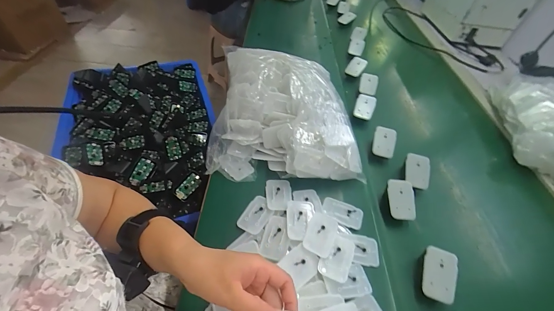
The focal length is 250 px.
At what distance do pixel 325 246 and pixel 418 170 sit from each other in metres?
0.25

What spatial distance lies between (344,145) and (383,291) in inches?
9.40

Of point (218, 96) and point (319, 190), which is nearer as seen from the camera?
point (319, 190)

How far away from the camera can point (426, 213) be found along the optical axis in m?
0.47

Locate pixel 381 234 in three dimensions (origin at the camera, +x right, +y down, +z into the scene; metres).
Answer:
(0.179, 0.136, 0.436)

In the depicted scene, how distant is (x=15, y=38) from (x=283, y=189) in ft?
6.47

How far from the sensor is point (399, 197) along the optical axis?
0.43 m

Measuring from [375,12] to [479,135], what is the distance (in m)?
0.72

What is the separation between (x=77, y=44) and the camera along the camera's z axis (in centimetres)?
169.3

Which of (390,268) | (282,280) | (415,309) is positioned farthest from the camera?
(390,268)

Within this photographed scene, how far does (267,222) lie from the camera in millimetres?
415

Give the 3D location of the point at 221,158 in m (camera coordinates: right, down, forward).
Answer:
(-0.109, 0.005, 0.495)

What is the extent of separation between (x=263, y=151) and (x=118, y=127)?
16.98 inches

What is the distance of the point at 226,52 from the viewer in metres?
0.60

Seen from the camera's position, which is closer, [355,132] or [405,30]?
[355,132]

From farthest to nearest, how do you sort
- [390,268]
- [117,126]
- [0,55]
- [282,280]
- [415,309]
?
[0,55] → [117,126] → [390,268] → [415,309] → [282,280]

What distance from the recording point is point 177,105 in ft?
2.35

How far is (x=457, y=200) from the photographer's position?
479 mm

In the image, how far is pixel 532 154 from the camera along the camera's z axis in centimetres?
49.2

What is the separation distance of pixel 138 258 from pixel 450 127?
0.96 metres

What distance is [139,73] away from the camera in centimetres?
79.0

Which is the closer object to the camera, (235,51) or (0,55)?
(235,51)

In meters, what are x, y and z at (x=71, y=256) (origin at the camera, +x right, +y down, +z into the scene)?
(-0.169, 0.083, 0.208)
